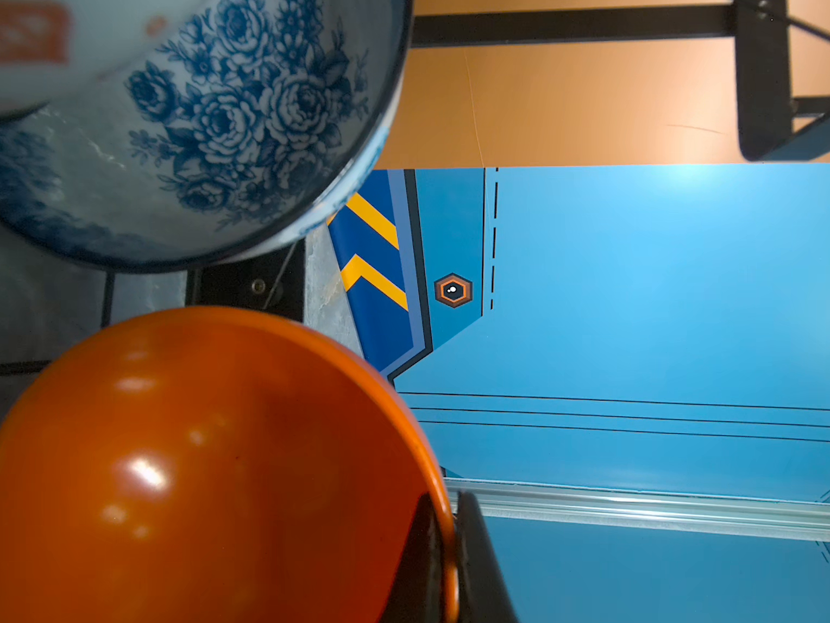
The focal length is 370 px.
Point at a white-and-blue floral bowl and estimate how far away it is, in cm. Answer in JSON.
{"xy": [205, 155], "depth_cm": 12.1}
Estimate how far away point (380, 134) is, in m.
0.091
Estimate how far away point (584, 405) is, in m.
0.539
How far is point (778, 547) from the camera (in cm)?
63.9
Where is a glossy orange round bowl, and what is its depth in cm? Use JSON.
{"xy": [136, 474], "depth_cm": 11.0}
